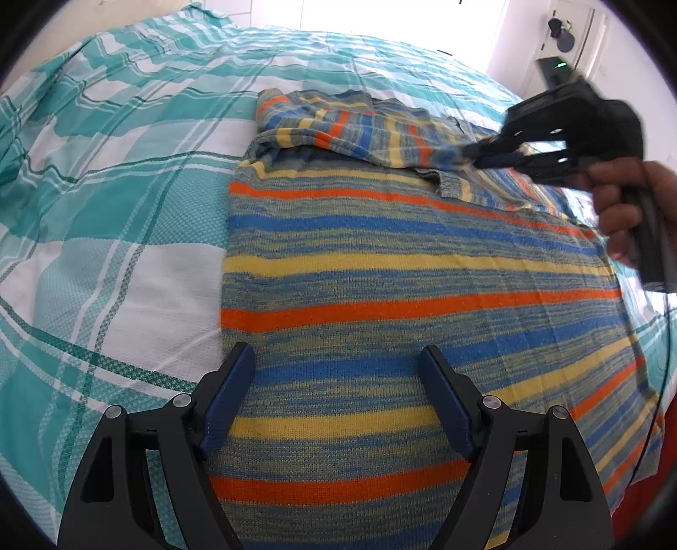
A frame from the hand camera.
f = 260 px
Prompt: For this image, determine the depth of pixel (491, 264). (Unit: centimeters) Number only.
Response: 14.7

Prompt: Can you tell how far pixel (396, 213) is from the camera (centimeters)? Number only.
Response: 15.9

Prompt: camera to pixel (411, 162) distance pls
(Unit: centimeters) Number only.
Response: 19.6

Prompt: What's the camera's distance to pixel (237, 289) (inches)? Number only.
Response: 4.5

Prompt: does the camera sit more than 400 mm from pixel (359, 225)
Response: No

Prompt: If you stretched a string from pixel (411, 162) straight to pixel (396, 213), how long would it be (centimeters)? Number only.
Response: 7.2

